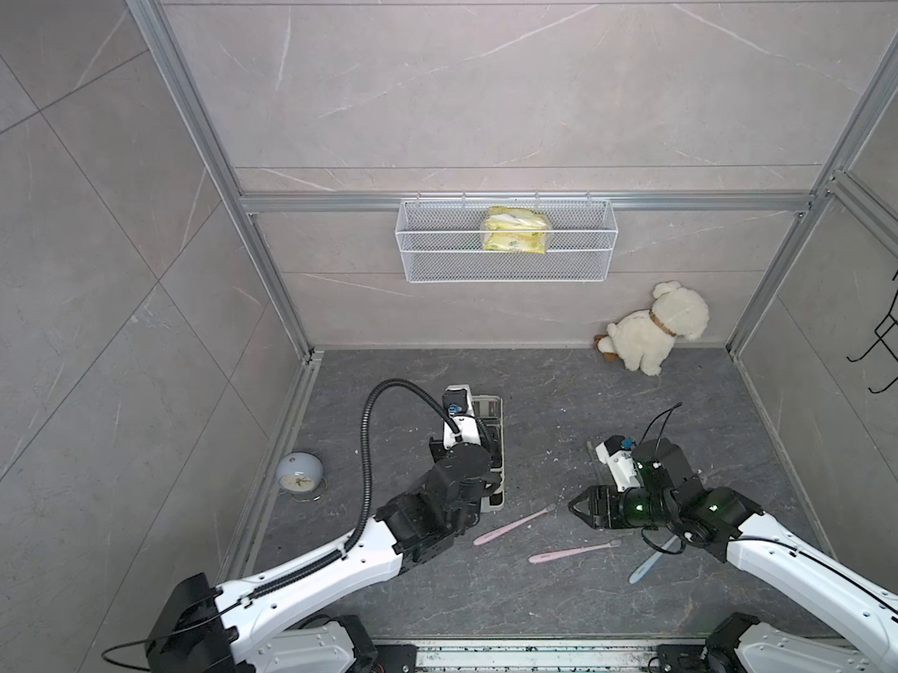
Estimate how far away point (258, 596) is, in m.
0.437
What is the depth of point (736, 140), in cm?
85.8
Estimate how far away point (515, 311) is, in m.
1.180
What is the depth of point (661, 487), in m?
0.625
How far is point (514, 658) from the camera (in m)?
0.768
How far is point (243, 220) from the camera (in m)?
0.948
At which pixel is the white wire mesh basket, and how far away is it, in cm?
(480, 241), 89.6 cm
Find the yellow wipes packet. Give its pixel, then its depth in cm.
(508, 229), 89.0 cm
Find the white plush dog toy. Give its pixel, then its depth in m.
(639, 339), 1.119 m
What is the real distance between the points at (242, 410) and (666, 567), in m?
0.949
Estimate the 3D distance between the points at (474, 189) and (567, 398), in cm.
52.9
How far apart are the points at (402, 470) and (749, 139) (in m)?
0.967
